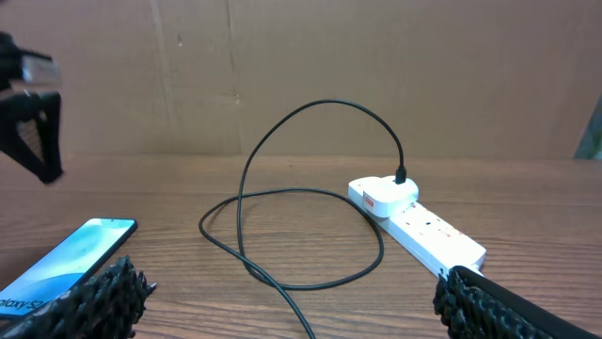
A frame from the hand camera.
Copying the photo's arrangement of the white power strip and the phone onto a shelf, which side would the phone occupy, left or right?
=> left
Seen from the wrist camera, if a straight sideways move brings the gripper against the phone, which side of the phone, right or left, stays untouched?
=> left
With col = 1 - int(2 * x / width), which index would the white power strip get, column 0 or column 1?
=> column 0
